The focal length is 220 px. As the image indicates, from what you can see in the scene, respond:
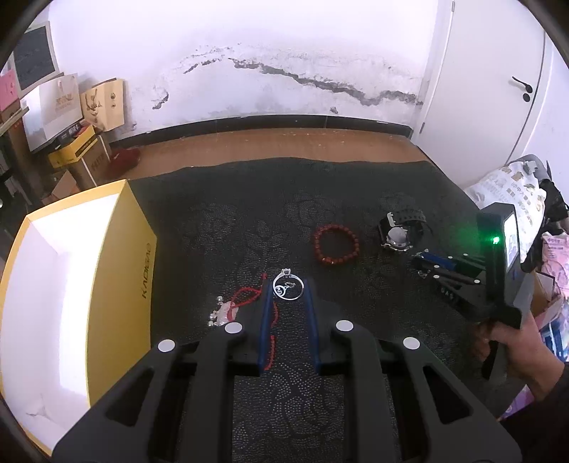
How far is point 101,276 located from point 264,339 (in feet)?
0.49

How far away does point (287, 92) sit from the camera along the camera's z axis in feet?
4.10

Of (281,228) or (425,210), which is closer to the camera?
(281,228)

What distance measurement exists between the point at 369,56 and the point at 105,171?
1940mm

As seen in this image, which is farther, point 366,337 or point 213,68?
point 213,68

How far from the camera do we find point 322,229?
29.7 cm

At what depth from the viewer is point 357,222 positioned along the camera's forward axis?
1.032 feet

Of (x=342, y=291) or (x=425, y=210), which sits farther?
(x=425, y=210)

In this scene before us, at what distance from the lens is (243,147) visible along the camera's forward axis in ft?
4.14

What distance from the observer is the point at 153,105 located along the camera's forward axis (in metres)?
1.09

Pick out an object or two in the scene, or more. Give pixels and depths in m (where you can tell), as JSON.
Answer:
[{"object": "red string bracelet", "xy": [245, 297]}, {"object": "yellow box", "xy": [117, 271], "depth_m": 0.155}]

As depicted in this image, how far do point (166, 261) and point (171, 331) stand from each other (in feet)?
0.31

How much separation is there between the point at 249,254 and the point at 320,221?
0.11m

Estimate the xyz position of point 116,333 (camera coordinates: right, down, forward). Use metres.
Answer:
(-0.142, 0.085, 0.126)

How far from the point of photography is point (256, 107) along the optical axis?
1303 mm

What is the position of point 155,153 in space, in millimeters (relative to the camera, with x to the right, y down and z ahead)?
(-876, -522, 1216)

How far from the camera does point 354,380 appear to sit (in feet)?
0.17

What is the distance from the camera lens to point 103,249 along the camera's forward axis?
0.14 meters
